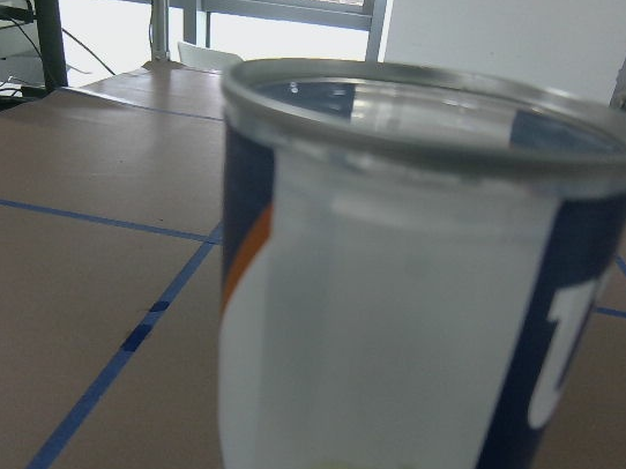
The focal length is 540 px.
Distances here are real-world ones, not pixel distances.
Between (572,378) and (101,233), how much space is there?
1.306ft

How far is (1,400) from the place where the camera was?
0.967 ft

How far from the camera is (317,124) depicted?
0.432 ft

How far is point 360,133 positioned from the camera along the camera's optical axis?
137mm

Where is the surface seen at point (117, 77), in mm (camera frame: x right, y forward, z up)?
(-370, 1019, 296)

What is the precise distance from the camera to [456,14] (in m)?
2.15

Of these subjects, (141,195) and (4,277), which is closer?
(4,277)

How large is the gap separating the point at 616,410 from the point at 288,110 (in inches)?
12.90

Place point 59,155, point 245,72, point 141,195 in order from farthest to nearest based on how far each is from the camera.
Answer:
point 59,155
point 141,195
point 245,72

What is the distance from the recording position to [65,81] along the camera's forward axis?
984 millimetres

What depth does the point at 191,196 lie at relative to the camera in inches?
22.54

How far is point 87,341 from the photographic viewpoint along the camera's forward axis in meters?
0.35

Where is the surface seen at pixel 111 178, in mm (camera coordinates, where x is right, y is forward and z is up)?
(-222, 592, 62)

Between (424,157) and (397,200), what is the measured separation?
0.01 m

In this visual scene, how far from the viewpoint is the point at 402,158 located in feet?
0.43

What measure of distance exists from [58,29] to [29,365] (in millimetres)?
814

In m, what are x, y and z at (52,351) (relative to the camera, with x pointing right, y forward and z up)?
(-0.164, 0.335, -0.074)

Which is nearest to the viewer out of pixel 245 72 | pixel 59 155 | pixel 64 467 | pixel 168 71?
pixel 245 72

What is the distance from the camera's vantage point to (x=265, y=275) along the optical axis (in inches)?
5.45

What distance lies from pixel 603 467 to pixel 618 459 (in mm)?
14

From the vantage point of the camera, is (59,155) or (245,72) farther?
(59,155)

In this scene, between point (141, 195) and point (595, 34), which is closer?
point (141, 195)

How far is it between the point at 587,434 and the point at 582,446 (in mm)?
13
